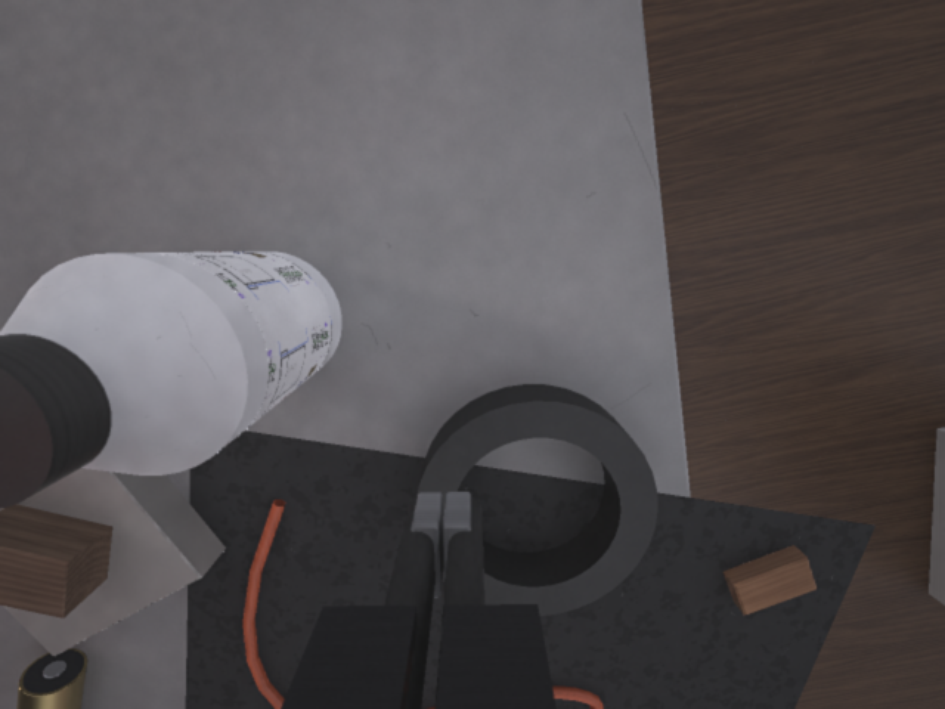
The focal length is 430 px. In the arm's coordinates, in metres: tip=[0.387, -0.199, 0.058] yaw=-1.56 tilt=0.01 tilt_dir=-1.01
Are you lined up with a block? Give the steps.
Block: pixel (50, 560)
Going straight down, the gripper lands at: (451, 456)
Error right in the image ≈ -0.159 m
Error up in the image ≈ -0.030 m
Image right, in the arm's axes = (cos(yaw), sin(yaw)) = (cos(-1.56), sin(-1.56)) = (0.011, -1.000)
Image up, in the arm's axes = (-sin(yaw), cos(yaw)) = (1.000, 0.011)
Move = error right × image right + error up × image up = -0.159 × (0.011, -1.000) + (-0.030) × (1.000, 0.011) = (-0.032, 0.159) m
Goal = tip + move = (0.387, -0.199) + (-0.032, 0.159) = (0.355, -0.040) m
Distance to move = √((-0.032)² + 0.159²) = 0.162 m
Lined up (within 0.02 m)? 0.162 ≥ 0.02, so no
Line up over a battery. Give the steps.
Battery: pixel (53, 681)
Going straight down, the gripper lands at: (451, 456)
Error right in the image ≈ -0.207 m
Error up in the image ≈ -0.125 m
Image right, in the arm's axes = (cos(yaw), sin(yaw)) = (cos(-1.56), sin(-1.56)) = (0.011, -1.000)
Image up, in the arm's axes = (-sin(yaw), cos(yaw)) = (1.000, 0.011)
Move = error right × image right + error up × image up = -0.207 × (0.011, -1.000) + (-0.125) × (1.000, 0.011) = (-0.127, 0.206) m
Goal = tip + move = (0.387, -0.199) + (-0.127, 0.206) = (0.260, 0.007) m
Distance to move = √((-0.127)² + 0.206²) = 0.242 m
Lined up before moving (within 0.02 m)? 0.242 ≥ 0.02, so no
